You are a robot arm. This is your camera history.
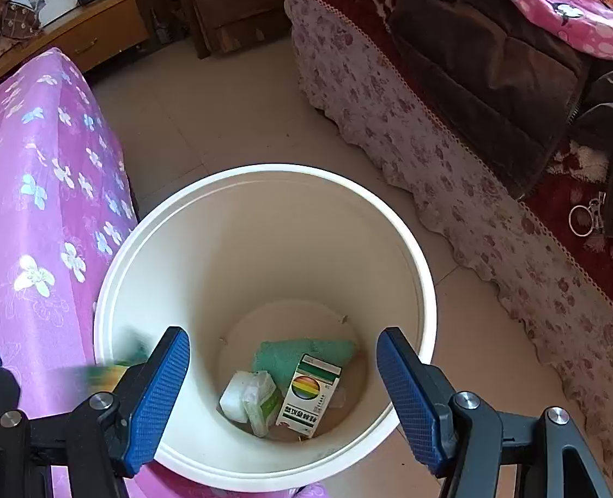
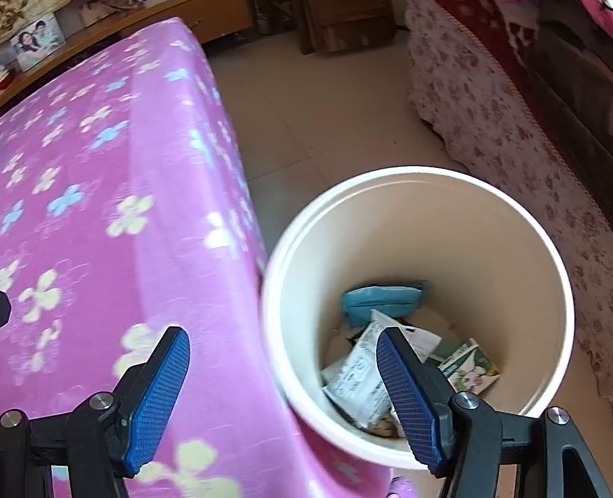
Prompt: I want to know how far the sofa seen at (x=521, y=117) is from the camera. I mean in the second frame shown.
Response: About 0.453 meters

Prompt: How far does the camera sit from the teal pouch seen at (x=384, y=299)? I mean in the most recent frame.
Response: About 0.435 meters

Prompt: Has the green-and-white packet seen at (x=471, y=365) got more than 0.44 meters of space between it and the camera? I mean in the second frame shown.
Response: No

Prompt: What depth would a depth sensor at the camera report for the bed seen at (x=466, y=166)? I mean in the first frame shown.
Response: About 0.431 meters

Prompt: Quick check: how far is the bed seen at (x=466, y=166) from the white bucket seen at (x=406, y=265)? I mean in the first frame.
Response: About 0.271 meters

